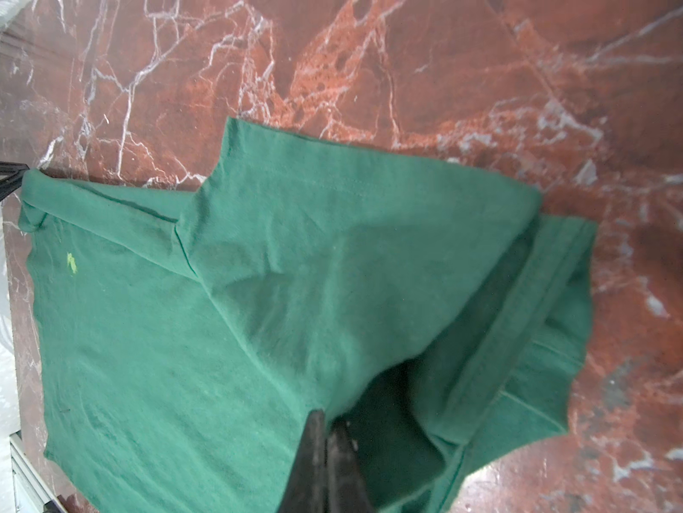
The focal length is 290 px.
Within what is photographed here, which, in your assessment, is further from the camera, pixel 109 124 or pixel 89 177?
pixel 89 177

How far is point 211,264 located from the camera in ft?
0.669

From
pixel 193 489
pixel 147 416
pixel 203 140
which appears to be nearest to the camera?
pixel 203 140

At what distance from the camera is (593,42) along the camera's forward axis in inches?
4.67

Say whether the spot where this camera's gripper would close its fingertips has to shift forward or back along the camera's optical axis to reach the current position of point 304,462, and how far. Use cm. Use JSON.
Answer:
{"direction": "back", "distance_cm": 2.4}

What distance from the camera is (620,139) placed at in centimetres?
11.7

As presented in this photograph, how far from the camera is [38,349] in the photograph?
43.7 centimetres

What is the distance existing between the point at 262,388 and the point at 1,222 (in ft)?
2.319

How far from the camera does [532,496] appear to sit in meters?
0.140

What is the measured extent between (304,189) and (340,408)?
4.83 inches

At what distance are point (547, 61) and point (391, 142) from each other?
0.223 feet

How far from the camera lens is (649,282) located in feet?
0.385

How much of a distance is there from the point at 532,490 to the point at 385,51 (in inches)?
8.36

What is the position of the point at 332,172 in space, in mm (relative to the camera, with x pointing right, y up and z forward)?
(-6, 45, 169)

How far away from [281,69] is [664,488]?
262mm

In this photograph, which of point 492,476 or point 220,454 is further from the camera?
point 220,454

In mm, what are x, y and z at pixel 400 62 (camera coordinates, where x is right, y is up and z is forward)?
(30, 93, 150)

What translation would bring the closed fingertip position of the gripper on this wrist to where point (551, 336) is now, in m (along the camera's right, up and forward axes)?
(0.096, 0.019, 0.035)

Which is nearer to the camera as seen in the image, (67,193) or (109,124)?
(109,124)

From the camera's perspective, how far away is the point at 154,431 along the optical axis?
0.273 m

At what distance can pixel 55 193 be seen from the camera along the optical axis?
1.084 feet

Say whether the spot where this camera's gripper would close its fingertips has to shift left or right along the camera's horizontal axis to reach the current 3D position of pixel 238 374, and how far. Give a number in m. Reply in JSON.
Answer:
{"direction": "left", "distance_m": 0.069}

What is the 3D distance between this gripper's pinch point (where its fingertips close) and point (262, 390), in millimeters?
118

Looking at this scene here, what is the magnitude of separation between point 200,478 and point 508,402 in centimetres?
25.2

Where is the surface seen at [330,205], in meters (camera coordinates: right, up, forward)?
(-0.007, 0.028, 0.169)

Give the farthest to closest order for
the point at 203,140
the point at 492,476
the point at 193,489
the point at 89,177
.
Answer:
the point at 89,177
the point at 193,489
the point at 203,140
the point at 492,476

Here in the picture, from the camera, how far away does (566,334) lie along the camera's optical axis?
0.127m
